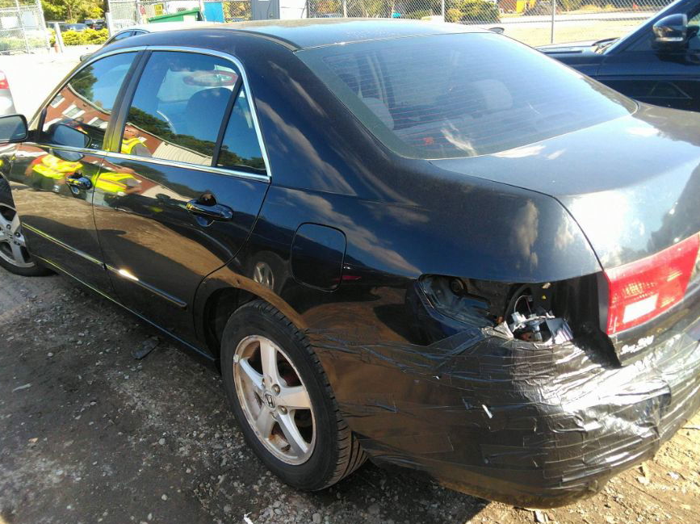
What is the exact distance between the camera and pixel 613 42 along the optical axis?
463cm

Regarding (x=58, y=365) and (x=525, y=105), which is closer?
(x=525, y=105)

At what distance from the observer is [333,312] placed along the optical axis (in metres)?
1.92

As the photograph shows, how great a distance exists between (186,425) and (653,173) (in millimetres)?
2278

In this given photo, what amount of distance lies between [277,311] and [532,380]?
0.98 metres

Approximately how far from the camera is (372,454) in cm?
196

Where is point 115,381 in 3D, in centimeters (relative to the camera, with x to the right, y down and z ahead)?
(-125, 64, 325)

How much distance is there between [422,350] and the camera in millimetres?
1697

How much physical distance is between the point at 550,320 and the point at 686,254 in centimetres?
54

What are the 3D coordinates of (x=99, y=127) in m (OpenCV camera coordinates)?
(-1.31, -0.71, 3.17)

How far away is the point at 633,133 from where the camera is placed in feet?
6.99

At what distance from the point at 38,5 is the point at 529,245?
26662mm

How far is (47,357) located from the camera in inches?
139

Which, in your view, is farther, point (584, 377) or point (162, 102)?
point (162, 102)

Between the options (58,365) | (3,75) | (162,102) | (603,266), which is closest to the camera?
(603,266)

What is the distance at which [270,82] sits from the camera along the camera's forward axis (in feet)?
7.30

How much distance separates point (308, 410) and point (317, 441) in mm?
203

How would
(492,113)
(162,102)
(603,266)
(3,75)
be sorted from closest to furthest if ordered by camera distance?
(603,266) < (492,113) < (162,102) < (3,75)

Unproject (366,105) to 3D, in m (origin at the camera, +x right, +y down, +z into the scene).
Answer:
(0.06, -0.55, 2.08)

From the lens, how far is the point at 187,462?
2634 millimetres

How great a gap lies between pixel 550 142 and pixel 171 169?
61.8 inches

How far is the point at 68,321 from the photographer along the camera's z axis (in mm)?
3924

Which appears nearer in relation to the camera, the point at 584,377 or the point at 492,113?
the point at 584,377
